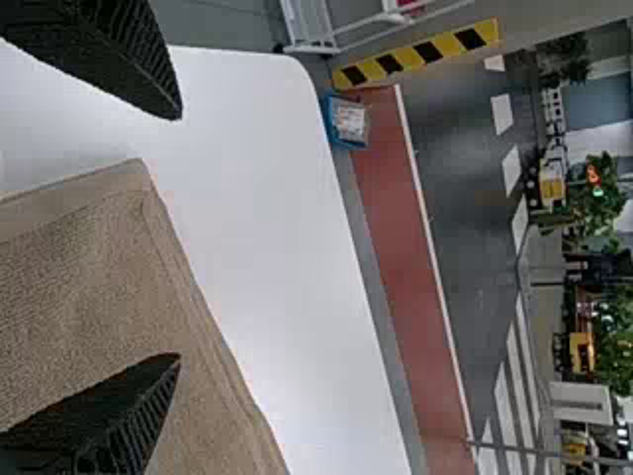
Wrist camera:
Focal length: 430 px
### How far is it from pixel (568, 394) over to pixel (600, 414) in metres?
Approx. 0.51 meters

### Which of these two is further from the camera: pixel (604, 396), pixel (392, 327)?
Pixel (604, 396)

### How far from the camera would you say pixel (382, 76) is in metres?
Approx. 2.04 meters

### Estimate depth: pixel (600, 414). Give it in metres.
Approx. 6.29 meters

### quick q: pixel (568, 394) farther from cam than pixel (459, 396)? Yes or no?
Yes

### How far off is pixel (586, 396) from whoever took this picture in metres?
Approx. 6.44 meters

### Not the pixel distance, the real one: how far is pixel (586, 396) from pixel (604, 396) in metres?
Approx. 0.25 meters

